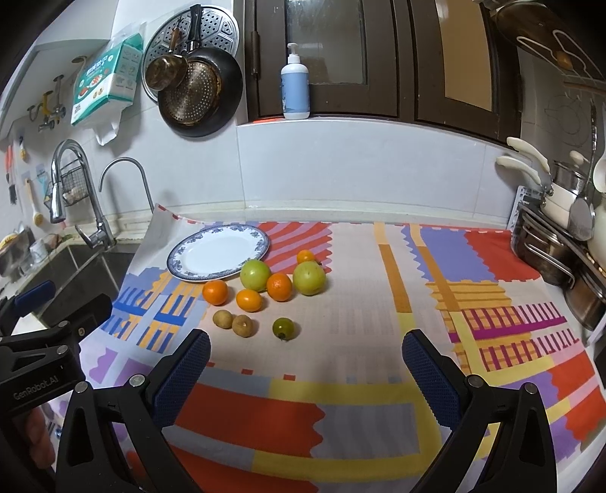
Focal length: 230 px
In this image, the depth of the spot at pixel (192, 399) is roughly 205 millimeters.
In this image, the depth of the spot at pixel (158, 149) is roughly 480 millimeters.
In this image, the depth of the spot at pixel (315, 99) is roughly 452 millimeters.
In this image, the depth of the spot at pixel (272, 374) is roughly 241 millimeters.
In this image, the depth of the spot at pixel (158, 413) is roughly 54 millimeters.
